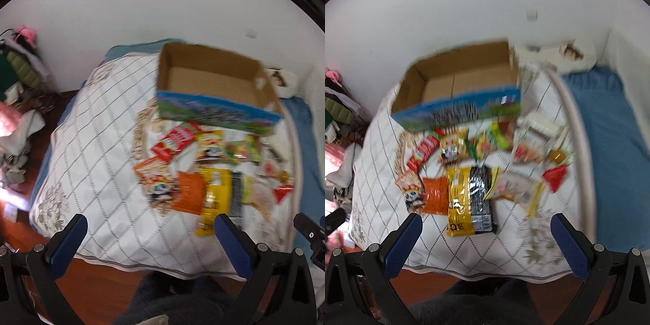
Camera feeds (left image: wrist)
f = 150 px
<question>Checking: how far is the open cardboard box at <214, 82> from my camera right now? (in inches)</question>
<answer>I'd say 16.2 inches.</answer>
<question>Looking at this photo, what's the depth of the wooden floor at <99, 282>? (in inches)</question>
<answer>I'd say 33.4 inches.</answer>
<question>Find the distance between the open cardboard box at <214, 82> and point <88, 107>. (in inches)</question>
<answer>They're about 15.0 inches apart.</answer>
<question>Report the depth value at point <118, 261>. (in inches)</question>
<answer>Roughly 12.1 inches from the viewpoint.</answer>
<question>Straight-line distance, the wooden floor at <99, 282> to point <212, 222>? (in inches)</question>
<answer>The distance is about 45.0 inches.</answer>
<question>Which of point <100, 74> or point <212, 222> is the shorter distance from the camera?</question>
<answer>Point <212, 222> is closer to the camera.</answer>
<question>Point <249, 146> — depth? (in inches)</question>
<answer>Close to 13.3 inches.</answer>
